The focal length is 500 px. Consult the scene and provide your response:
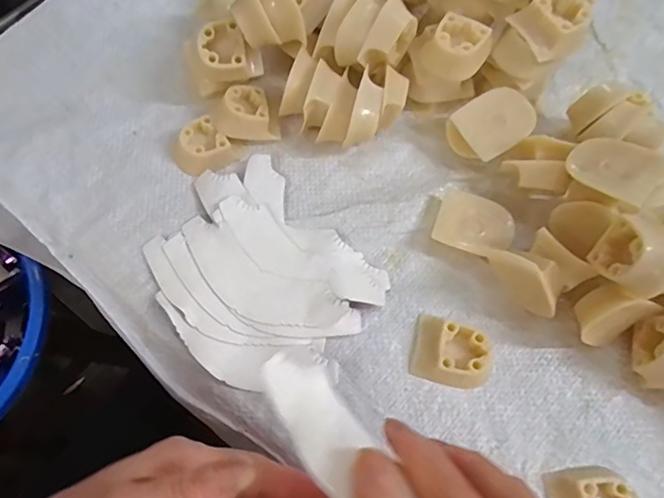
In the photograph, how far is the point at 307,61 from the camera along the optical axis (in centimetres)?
32.9

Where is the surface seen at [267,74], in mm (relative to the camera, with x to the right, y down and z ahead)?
(-49, -129, 364)

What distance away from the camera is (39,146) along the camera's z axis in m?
0.322

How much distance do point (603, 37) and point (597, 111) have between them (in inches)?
4.74

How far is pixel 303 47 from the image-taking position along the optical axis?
1.074 ft

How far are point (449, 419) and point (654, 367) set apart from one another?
11.2 centimetres

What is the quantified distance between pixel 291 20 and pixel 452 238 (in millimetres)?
170

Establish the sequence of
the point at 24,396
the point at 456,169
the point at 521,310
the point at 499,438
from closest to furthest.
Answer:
the point at 499,438
the point at 521,310
the point at 456,169
the point at 24,396

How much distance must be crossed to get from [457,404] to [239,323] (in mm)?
137

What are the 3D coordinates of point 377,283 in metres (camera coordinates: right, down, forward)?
(0.027, 0.021, 0.317)

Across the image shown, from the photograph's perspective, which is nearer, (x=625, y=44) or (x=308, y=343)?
(x=308, y=343)

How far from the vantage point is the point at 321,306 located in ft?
0.988

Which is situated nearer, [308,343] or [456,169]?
[308,343]

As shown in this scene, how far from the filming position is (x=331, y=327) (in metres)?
0.303

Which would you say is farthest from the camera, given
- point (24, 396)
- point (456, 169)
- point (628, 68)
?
point (24, 396)

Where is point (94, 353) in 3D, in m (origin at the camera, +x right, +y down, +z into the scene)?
(-0.398, 0.175, 0.792)

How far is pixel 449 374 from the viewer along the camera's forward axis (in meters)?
0.294

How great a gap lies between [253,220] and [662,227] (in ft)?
0.728

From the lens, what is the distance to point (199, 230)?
31.3 centimetres

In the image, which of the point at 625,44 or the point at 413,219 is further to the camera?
the point at 625,44

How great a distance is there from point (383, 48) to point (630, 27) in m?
0.233

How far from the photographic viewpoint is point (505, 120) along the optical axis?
1.109 ft

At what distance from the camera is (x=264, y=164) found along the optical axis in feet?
1.088
